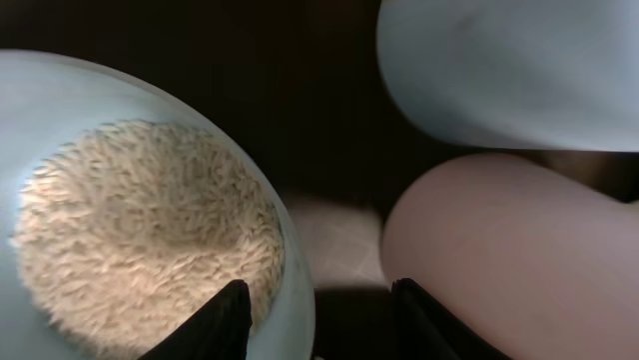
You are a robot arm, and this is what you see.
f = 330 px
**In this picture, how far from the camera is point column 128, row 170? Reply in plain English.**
Looking through the camera, point column 128, row 170 is about 105 mm away.

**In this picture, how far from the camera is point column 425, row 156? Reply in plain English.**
Looking through the camera, point column 425, row 156 is about 120 mm away.

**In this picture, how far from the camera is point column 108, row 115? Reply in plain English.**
Looking through the camera, point column 108, row 115 is about 96 mm away.

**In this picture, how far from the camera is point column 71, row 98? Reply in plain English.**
Looking through the camera, point column 71, row 98 is about 88 mm away.

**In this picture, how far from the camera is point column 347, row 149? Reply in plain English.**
Looking through the camera, point column 347, row 149 is about 118 mm away.

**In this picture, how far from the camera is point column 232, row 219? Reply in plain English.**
Looking through the camera, point column 232, row 219 is about 109 mm away.

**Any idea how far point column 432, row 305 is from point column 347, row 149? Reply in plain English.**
Taking depth into account, point column 432, row 305 and point column 347, row 149 are 61 mm apart.

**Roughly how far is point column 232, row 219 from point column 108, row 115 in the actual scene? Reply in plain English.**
The Euclidean distance from point column 232, row 219 to point column 108, row 115 measures 49 mm.

